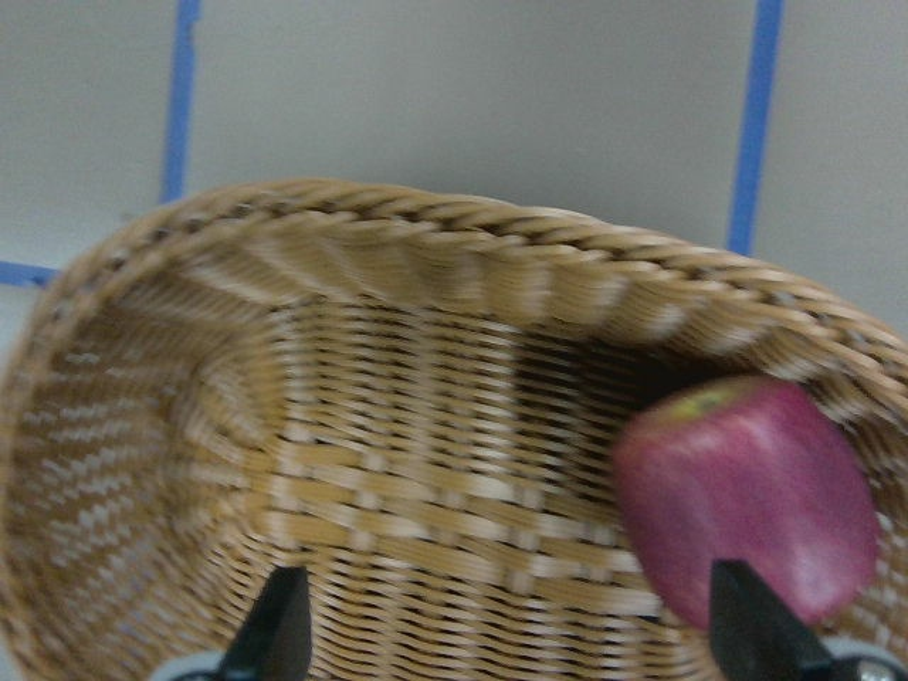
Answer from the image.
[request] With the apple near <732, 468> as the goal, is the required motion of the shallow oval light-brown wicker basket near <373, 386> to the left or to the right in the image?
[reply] right
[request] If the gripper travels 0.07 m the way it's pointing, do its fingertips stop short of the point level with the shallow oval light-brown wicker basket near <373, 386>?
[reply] yep
